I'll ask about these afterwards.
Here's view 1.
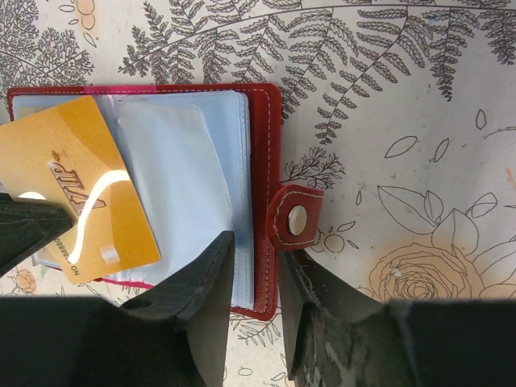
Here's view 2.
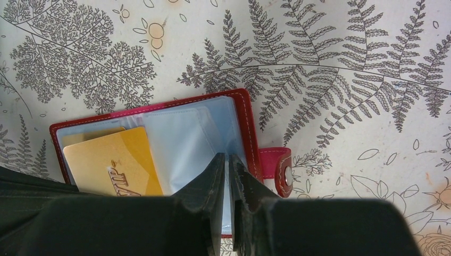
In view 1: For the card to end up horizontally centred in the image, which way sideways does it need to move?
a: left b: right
b

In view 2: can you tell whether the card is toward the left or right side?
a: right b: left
b

